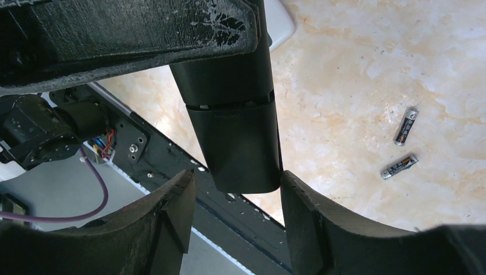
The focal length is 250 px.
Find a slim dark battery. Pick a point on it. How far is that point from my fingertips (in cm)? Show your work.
Where the fingertips would meet: pixel (236, 173), depth ≈ 14.9 cm
Slim dark battery: pixel (410, 116), depth ≈ 26.5 cm
Ahead = object depth - fingertip depth = 26.5 - 14.9 = 11.6 cm
Right of the fingertips ≈ 18.5 cm
Down from the fingertips ≈ -4.6 cm
Distance = sqrt(ahead^2 + right^2 + down^2) = sqrt(11.6^2 + 18.5^2 + (-4.6)^2) = 22.3 cm
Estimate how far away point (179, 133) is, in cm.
38.3
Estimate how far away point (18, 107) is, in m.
0.291
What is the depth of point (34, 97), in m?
0.308
